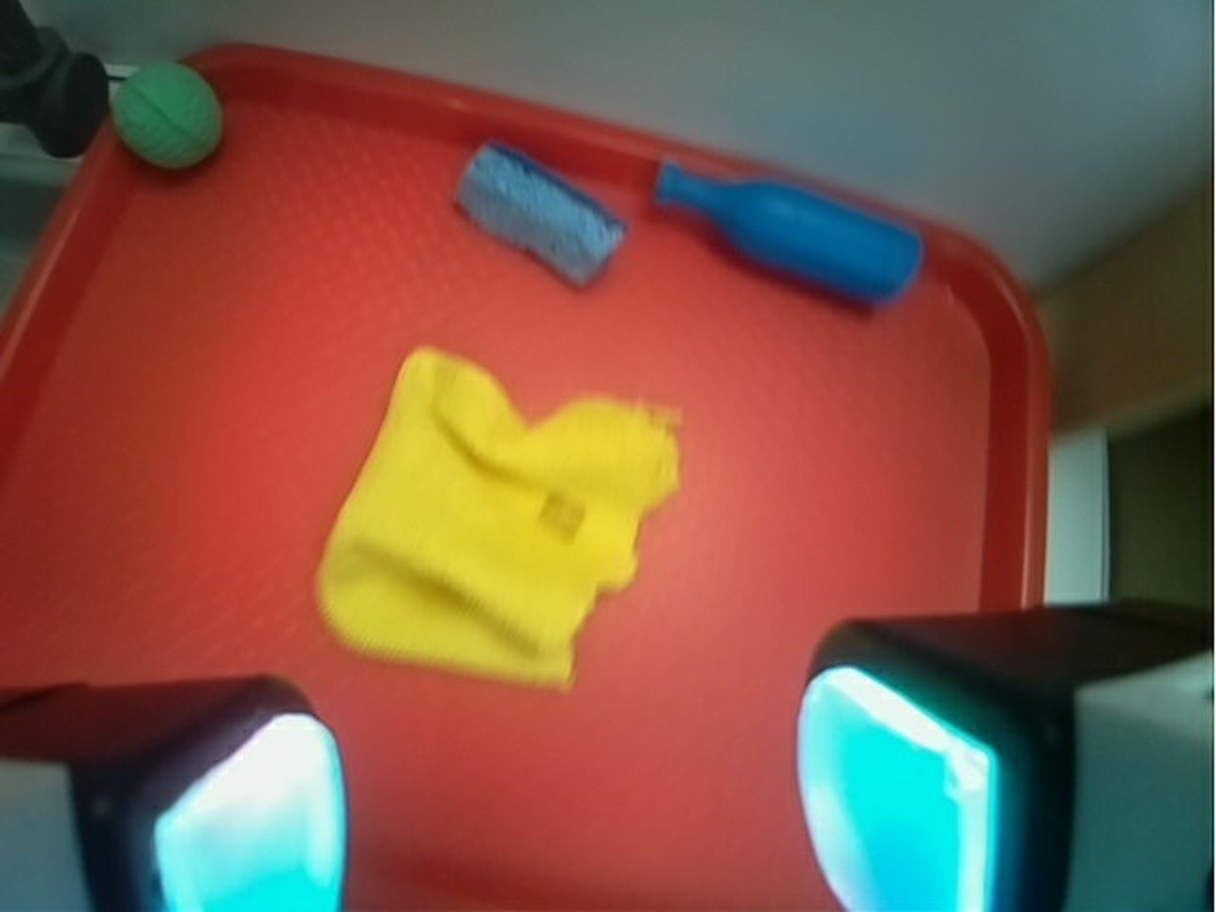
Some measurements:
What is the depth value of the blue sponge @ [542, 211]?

Depth: 0.255 m.

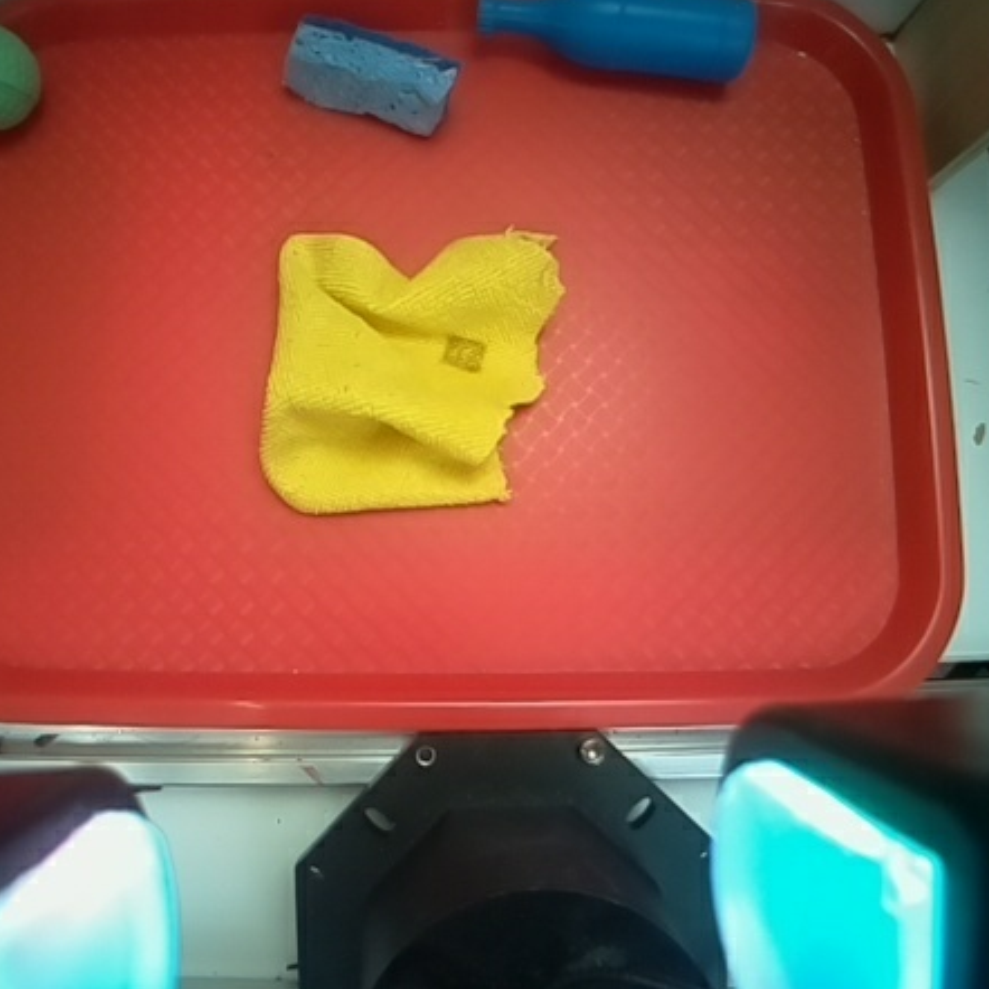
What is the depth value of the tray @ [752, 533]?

Depth: 0.293 m.

